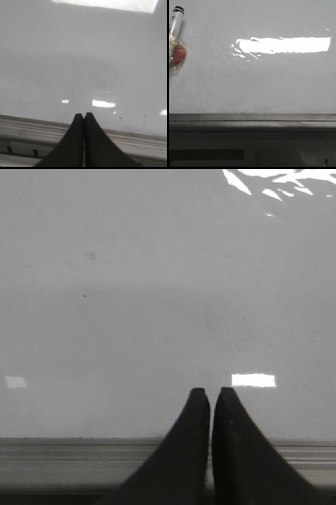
1. The whiteboard at 197,280 — how much sideways and how much up or down to line up?
In the wrist camera view, aligning the jaws with the whiteboard at 197,280 takes a move of 0.00 metres left and 0.03 metres up.
2. How deep is the whiteboard at 197,280 relative to the fingertips, in the gripper's pointing direction?
Looking down the gripper's axis, the fingertips are behind the whiteboard at 197,280 by 0.05 metres.
